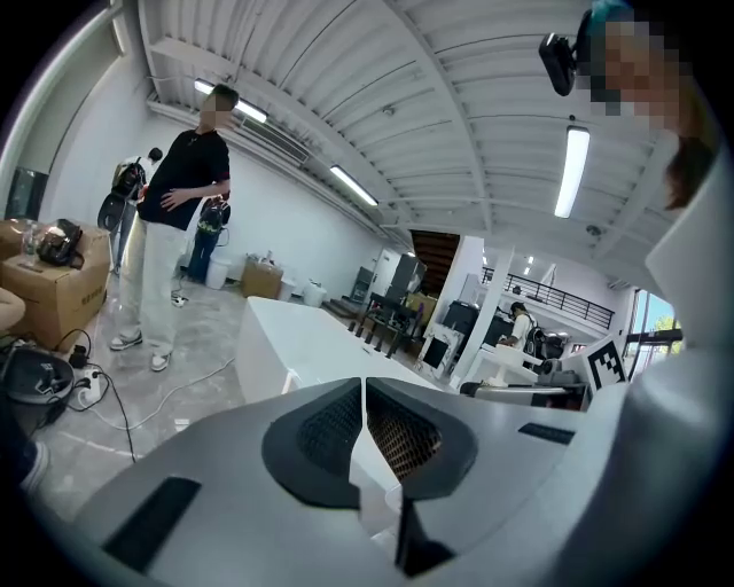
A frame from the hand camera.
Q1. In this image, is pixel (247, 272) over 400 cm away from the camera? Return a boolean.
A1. false

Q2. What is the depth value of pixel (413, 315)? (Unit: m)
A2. Depth: 3.076 m.

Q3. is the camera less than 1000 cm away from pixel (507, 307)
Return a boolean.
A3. true

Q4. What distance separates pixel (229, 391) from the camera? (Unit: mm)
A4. I'd say 864 mm.

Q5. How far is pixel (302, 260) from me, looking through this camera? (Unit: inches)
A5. Somewhere near 154.3 in.

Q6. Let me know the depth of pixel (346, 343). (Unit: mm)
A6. Approximately 1282 mm.

